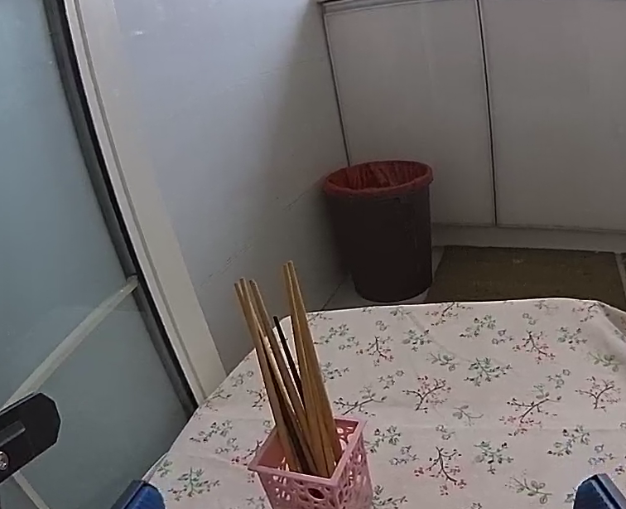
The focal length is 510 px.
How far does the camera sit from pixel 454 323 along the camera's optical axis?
654 mm

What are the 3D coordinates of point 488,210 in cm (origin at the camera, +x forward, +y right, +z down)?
(132.4, 46.9, -12.7)

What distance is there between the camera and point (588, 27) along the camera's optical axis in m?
0.993

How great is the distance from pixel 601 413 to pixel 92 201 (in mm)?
598

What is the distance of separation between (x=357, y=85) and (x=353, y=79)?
1.8 centimetres

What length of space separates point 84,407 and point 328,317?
378 mm

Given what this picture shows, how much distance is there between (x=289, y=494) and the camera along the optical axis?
0.384 meters

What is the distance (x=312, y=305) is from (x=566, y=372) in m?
0.770

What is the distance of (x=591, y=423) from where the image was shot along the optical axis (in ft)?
1.495

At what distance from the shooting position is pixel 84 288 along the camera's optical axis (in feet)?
1.664

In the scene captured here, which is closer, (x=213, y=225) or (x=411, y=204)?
(x=213, y=225)

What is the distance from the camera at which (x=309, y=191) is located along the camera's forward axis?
1227 millimetres

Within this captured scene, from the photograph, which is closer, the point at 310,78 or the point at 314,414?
the point at 314,414

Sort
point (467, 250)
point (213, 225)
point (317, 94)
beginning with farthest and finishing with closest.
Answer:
point (467, 250) > point (317, 94) > point (213, 225)

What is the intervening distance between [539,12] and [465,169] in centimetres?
46.3

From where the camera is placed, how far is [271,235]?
107.1cm

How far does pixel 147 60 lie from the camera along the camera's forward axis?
72.2 centimetres

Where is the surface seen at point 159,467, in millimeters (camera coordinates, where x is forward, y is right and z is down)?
(538, -184, 238)

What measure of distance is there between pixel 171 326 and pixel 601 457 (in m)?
0.509

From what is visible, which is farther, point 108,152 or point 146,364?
point 146,364

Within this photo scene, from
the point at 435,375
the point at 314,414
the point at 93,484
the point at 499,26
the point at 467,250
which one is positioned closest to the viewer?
the point at 314,414

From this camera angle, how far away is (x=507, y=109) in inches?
46.24

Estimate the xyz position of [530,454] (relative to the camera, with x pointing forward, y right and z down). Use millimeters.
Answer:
(442, 214, 193)
